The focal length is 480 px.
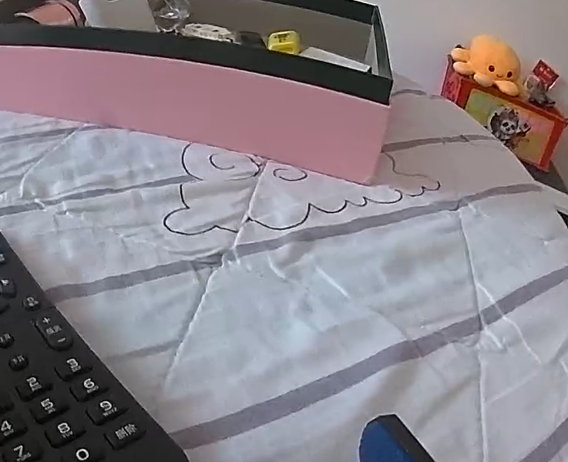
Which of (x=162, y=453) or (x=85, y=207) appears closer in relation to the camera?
(x=162, y=453)

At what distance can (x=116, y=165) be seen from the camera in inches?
8.89

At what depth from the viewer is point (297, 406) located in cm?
13.8

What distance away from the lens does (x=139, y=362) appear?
139 mm

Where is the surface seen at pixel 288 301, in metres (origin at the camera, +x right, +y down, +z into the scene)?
(0.002, 0.025, 0.172)

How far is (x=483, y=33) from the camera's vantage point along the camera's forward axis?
3.921 ft

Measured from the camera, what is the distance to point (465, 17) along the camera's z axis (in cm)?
118.3

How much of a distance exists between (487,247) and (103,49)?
0.736 feet

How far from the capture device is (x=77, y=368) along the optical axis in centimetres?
11.8

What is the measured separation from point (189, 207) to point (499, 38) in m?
1.317

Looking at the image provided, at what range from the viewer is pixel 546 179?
112.7 cm

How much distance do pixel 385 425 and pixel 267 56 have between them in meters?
0.181

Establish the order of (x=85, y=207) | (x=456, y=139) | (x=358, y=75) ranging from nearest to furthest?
(x=85, y=207) → (x=358, y=75) → (x=456, y=139)

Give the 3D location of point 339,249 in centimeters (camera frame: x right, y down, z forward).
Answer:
(2.4, 0.7, 20.2)

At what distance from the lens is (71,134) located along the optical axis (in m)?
0.245

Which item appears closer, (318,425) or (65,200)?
(318,425)

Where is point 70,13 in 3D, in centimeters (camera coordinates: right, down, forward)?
(-15.6, -17.8, 32.2)

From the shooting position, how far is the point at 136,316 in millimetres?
154

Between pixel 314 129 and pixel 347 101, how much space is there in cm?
2.3

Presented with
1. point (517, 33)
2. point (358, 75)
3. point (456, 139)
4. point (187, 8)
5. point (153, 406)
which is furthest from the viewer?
point (517, 33)

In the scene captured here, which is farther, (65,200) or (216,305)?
(65,200)

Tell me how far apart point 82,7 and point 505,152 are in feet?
1.085

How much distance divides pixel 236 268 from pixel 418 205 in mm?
113
